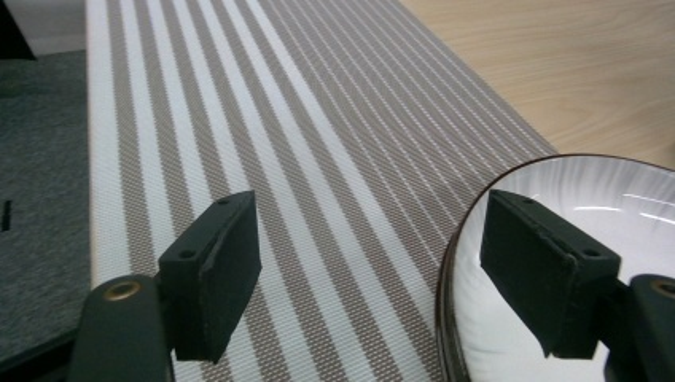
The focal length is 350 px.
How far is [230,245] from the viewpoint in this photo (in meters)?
0.072

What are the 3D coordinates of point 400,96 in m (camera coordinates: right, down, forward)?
(0.050, -0.076, 0.277)

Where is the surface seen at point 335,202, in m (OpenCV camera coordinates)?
(-0.002, 0.007, 0.207)

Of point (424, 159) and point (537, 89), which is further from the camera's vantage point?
point (537, 89)

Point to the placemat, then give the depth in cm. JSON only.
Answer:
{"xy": [319, 159], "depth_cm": 22.7}

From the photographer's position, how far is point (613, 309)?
6.6 centimetres

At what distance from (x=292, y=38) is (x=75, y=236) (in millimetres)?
871

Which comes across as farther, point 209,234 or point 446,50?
point 446,50

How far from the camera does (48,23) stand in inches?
55.51

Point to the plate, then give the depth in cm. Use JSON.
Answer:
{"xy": [605, 215], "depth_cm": 19.0}

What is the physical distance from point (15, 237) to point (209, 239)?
1104mm

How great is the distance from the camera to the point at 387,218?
0.204 meters

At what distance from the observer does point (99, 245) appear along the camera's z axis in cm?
17.5

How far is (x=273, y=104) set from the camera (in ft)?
0.838

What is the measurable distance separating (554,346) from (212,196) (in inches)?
7.00

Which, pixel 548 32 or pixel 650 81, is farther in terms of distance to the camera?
pixel 548 32

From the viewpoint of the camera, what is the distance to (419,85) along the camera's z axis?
0.949 ft

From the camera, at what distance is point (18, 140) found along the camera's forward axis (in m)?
1.038
